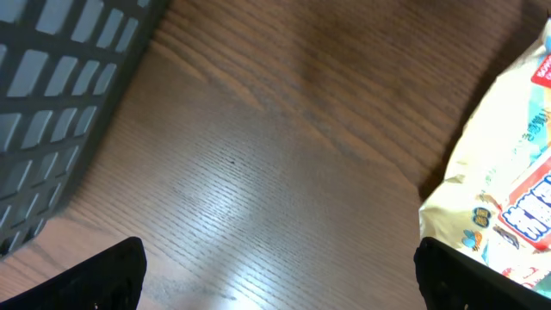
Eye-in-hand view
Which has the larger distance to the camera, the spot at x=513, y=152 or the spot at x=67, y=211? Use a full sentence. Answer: As for the spot at x=513, y=152 and the spot at x=67, y=211, the farther away is the spot at x=67, y=211.
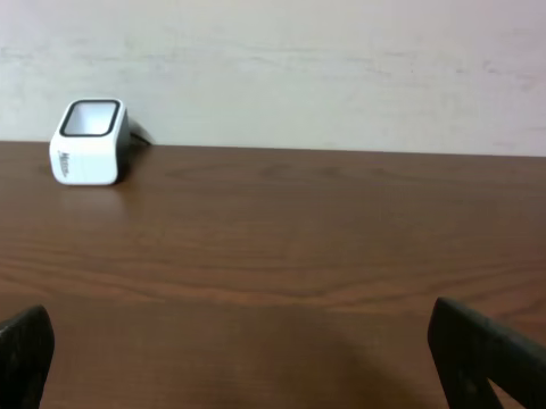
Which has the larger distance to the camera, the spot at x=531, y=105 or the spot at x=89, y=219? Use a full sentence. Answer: As for the spot at x=531, y=105 and the spot at x=89, y=219, the farther away is the spot at x=531, y=105.
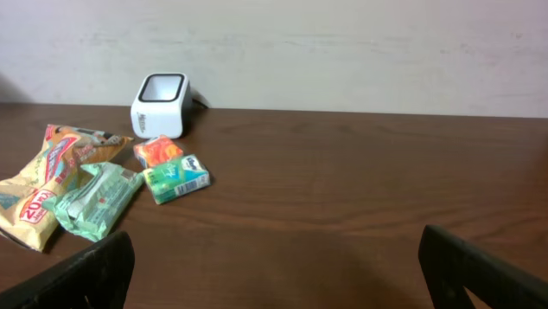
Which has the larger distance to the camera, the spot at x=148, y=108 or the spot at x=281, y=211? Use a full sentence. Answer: As for the spot at x=148, y=108 and the spot at x=281, y=211, the farther away is the spot at x=148, y=108.
